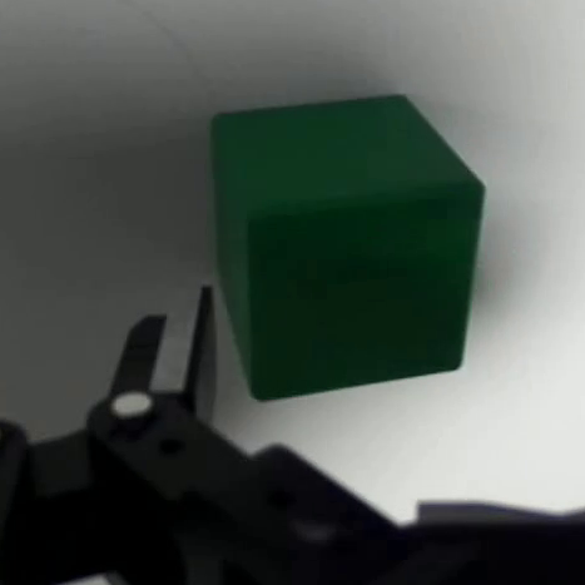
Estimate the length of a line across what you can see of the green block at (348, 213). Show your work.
Actual span: about 6.7 cm
Opposite edges: (337, 102), (366, 384)
Span in the image = sqrt((366 - 337)^2 + (384 - 102)^2) = 283 px
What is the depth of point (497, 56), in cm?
22.0
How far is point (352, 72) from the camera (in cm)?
21.3
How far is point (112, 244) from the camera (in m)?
0.221
